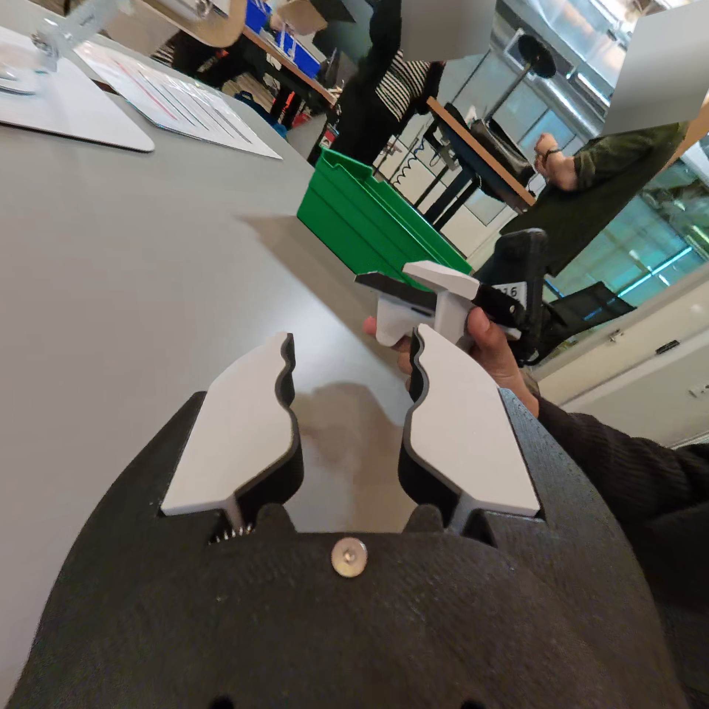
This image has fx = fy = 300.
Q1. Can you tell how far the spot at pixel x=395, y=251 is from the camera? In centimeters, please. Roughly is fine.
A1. 42 cm

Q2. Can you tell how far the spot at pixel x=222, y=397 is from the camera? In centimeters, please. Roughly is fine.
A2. 9 cm

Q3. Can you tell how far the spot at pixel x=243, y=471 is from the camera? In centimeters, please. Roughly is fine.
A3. 7 cm

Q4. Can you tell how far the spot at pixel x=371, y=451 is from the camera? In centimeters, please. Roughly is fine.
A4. 25 cm

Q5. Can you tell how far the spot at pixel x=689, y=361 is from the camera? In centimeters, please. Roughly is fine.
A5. 226 cm

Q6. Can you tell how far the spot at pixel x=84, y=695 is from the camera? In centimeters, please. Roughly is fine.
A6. 4 cm

